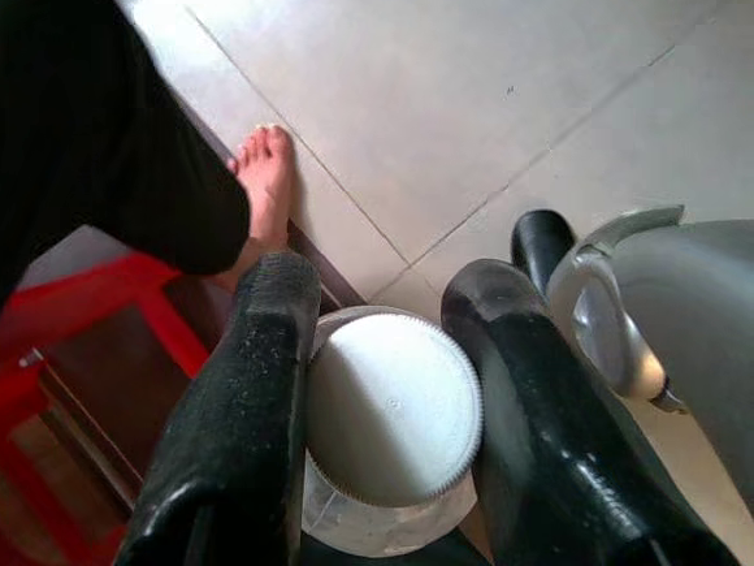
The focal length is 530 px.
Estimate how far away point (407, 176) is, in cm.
64.1
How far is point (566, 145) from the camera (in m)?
0.593
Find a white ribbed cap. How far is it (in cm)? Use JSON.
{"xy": [395, 419], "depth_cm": 7.5}
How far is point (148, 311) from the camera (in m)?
0.685
